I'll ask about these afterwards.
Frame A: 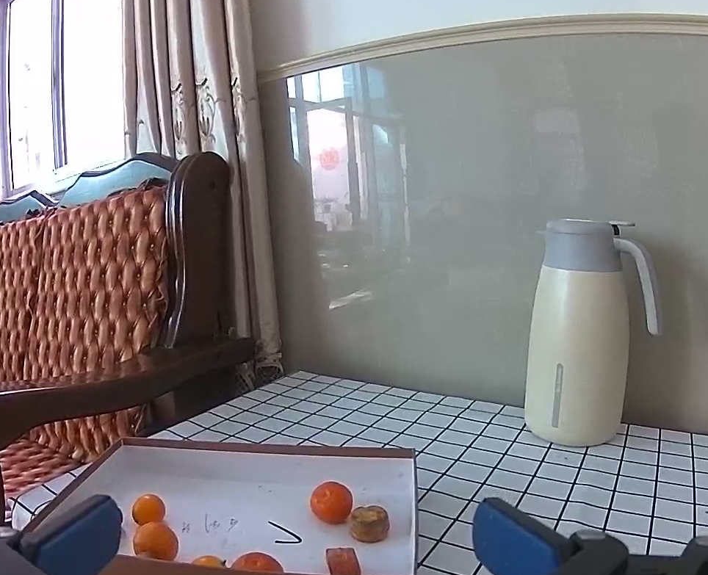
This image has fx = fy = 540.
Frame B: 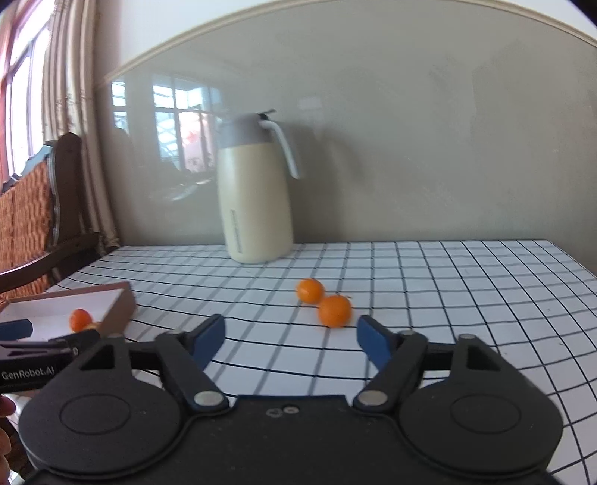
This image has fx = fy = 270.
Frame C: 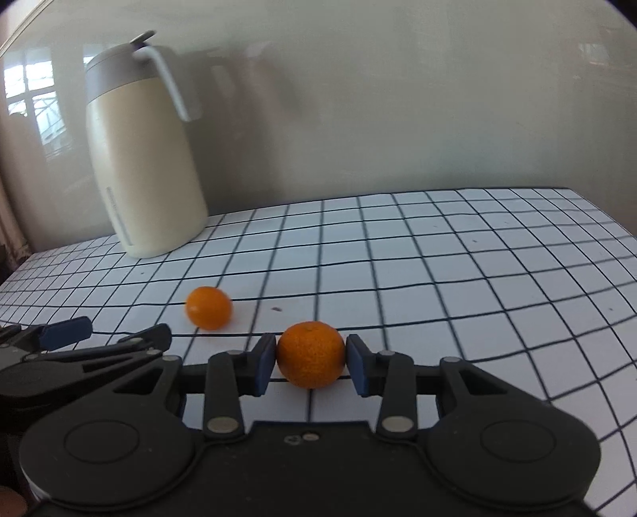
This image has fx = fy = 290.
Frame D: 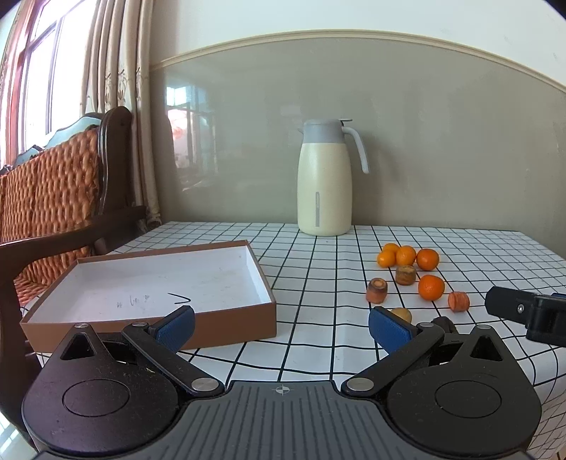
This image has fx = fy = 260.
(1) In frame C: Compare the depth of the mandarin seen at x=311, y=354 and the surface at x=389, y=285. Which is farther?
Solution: surface at x=389, y=285
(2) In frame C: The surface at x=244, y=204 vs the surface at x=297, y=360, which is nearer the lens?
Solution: surface at x=297, y=360
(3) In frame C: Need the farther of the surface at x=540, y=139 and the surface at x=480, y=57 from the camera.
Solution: surface at x=540, y=139
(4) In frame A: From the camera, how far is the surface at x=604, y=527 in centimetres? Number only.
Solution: 44.4
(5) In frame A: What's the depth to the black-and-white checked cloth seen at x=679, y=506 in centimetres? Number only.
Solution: 46.2
